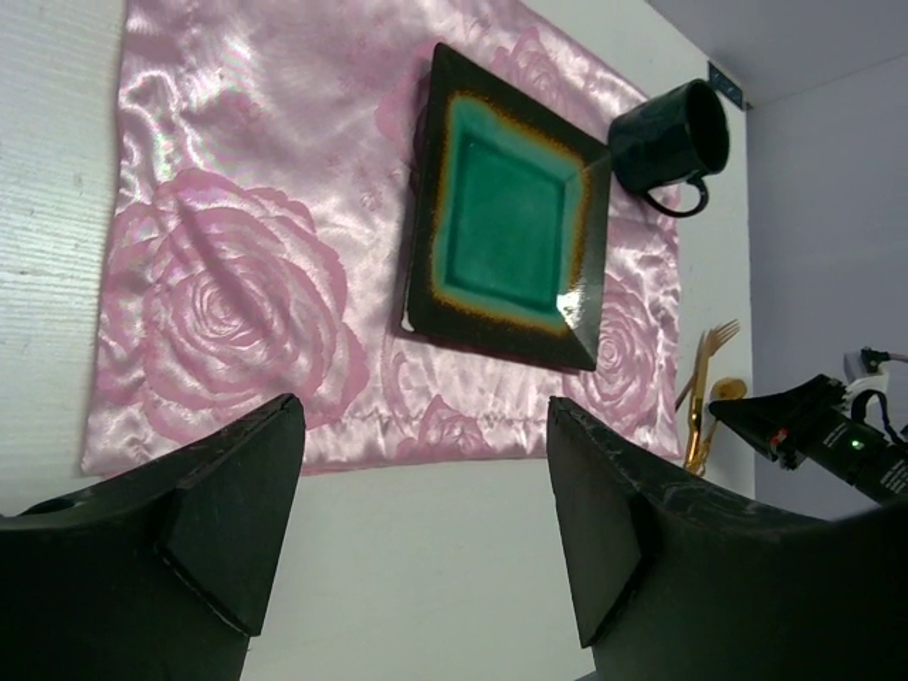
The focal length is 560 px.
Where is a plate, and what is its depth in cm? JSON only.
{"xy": [512, 197], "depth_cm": 45.0}
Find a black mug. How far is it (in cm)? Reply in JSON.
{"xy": [670, 141], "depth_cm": 50.5}
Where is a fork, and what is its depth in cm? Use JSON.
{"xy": [720, 334], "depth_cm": 69.0}
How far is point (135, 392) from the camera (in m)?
0.275
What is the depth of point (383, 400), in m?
0.365
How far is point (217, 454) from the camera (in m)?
0.099
